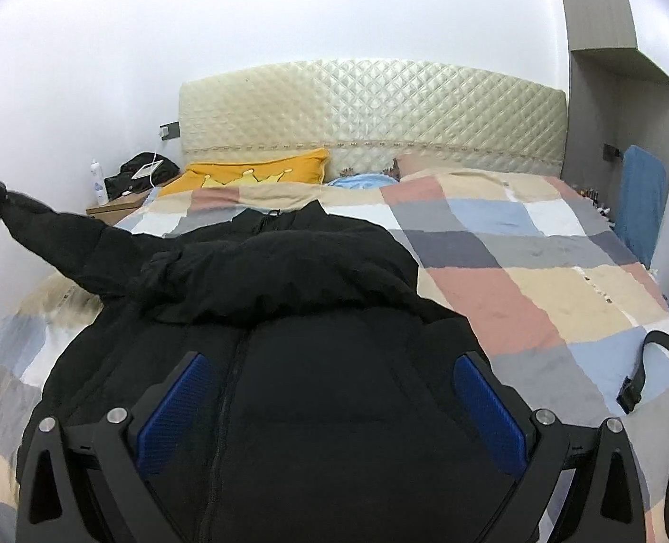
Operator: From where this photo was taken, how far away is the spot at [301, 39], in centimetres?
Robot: 92.9 cm
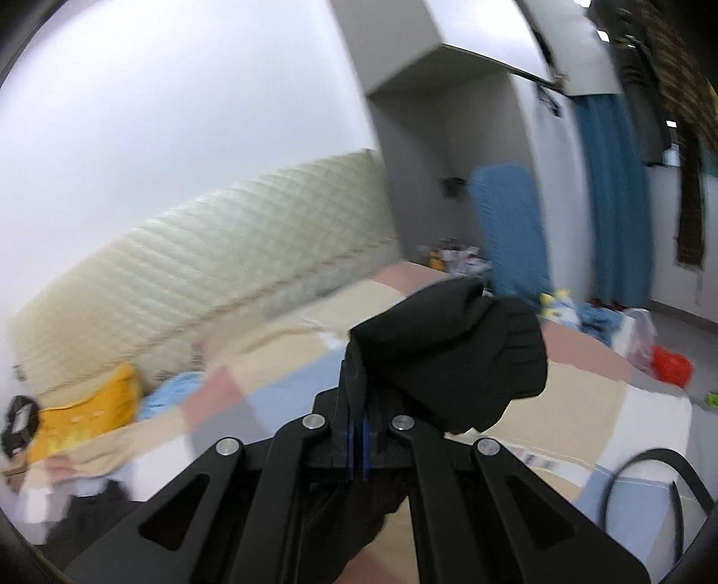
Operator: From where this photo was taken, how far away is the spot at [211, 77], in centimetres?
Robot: 67.9 cm
